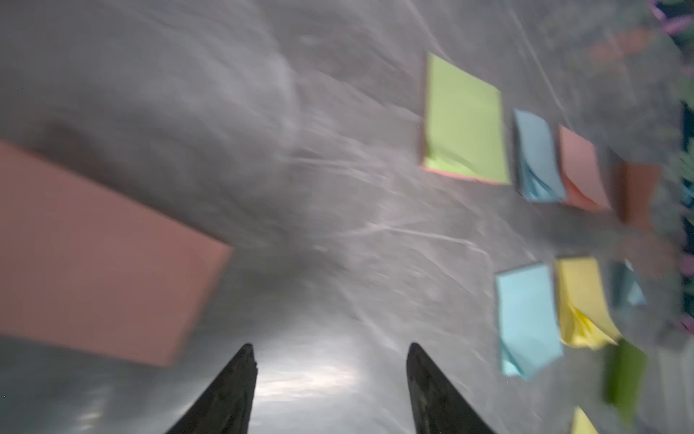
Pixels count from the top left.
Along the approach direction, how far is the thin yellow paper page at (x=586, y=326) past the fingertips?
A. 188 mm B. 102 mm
B.
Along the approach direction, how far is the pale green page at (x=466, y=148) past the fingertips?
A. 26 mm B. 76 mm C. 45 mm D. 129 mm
D.
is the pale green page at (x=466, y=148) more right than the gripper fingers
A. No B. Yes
B.
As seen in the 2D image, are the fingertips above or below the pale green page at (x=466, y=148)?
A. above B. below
B.
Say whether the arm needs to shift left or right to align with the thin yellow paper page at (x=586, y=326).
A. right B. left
A.
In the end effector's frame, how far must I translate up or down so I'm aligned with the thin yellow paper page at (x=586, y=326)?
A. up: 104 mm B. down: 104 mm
B.
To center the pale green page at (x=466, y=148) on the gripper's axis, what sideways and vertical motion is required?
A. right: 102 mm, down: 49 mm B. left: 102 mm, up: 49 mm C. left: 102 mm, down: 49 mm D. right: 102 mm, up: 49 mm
D.
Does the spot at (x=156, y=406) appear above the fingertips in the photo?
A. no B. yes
A.
